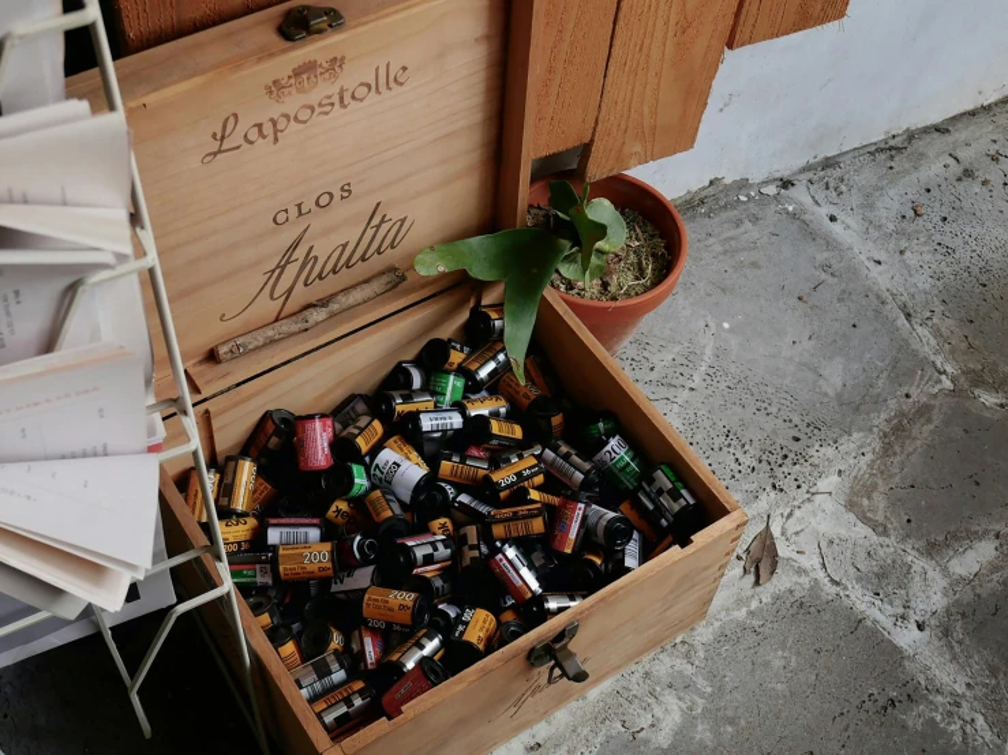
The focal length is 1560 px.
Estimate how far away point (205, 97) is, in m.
0.914
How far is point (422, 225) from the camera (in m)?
1.091
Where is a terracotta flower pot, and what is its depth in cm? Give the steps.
Pixel: (667, 225)
Endpoints: (618, 350), (622, 173)
Size in pixels = √((622 − 618)² + (350 − 173)²) = 177 px
Physical size ≈ 13.9 cm
Distance = focal length × physical size ÷ size in pixels = 1560 × 13.9 ÷ 177 = 122.5 cm
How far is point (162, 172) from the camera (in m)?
0.931
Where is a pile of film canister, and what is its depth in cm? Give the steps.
Pixel: (431, 522)
Endpoints: (239, 588), (669, 465)
Size in pixels = √((669 − 239)² + (588 − 465)²) = 447 px
Physical size ≈ 30.9 cm
Distance = focal length × physical size ÷ size in pixels = 1560 × 30.9 ÷ 447 = 107.8 cm
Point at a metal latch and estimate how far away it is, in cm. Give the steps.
Pixel: (559, 657)
Endpoints: (549, 641), (579, 682)
Size in pixels = √((579 − 549)² + (682 − 641)²) = 51 px
Physical size ≈ 3.2 cm
Distance = focal length × physical size ÷ size in pixels = 1560 × 3.2 ÷ 51 = 97.9 cm
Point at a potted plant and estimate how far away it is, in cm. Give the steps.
Pixel: (577, 256)
Endpoints: (416, 270), (684, 240)
Size in pixels = √((684 − 416)² + (270 − 240)²) = 270 px
Physical size ≈ 20.0 cm
Distance = focal length × physical size ÷ size in pixels = 1560 × 20.0 ÷ 270 = 115.6 cm
